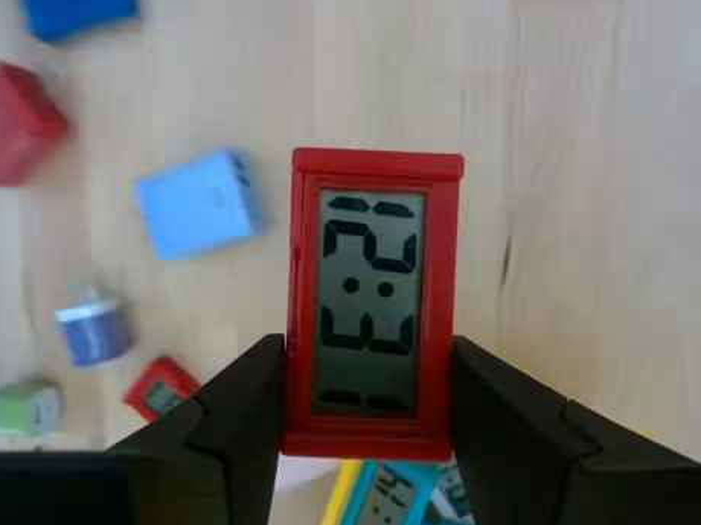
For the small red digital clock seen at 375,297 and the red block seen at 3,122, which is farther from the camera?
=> the red block
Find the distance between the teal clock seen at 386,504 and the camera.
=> I'd estimate 238 millimeters.
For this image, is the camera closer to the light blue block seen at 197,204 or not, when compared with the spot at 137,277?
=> Yes.
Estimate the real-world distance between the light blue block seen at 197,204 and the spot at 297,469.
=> Around 147 millimeters.
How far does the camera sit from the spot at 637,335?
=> Maybe 247 millimeters.
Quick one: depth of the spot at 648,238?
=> Approximately 242 millimeters.
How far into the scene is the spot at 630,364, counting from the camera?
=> Close to 249 millimeters.
